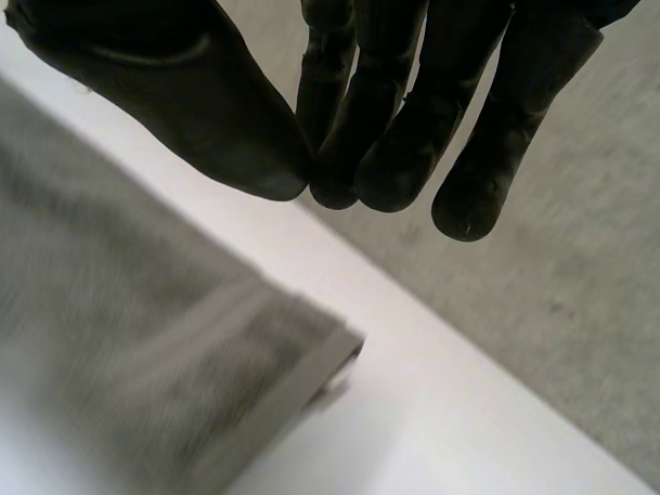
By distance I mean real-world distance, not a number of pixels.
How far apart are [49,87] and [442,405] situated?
621mm

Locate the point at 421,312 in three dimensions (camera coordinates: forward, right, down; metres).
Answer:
(0.575, 0.123, 0.087)

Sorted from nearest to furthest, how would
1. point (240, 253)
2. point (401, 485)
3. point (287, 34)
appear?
1. point (401, 485)
2. point (240, 253)
3. point (287, 34)

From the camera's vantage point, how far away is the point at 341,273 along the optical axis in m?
0.548

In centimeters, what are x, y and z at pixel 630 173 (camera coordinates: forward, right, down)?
(47.2, 33.7, -8.3)

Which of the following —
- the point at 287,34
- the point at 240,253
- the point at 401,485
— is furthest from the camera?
the point at 287,34

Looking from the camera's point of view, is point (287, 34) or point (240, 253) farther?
point (287, 34)

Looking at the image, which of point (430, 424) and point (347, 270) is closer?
point (430, 424)

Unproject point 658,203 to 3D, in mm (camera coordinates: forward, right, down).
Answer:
(464, 362, -49)

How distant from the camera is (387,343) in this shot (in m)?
0.461

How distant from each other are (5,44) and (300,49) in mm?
416

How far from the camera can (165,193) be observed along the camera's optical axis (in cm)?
48.9

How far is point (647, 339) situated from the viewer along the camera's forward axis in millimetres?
485

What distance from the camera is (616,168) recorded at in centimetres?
47.8

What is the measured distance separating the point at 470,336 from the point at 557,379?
116 mm

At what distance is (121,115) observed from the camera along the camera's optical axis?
603 mm

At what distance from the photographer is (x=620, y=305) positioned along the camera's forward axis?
49.3cm

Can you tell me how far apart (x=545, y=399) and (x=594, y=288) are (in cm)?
15.6

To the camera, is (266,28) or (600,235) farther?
(266,28)

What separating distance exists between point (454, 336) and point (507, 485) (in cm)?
22.5

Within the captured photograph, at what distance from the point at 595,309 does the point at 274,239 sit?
39.6cm

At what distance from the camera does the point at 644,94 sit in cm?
45.7

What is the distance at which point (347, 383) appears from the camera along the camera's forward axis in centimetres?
36.7
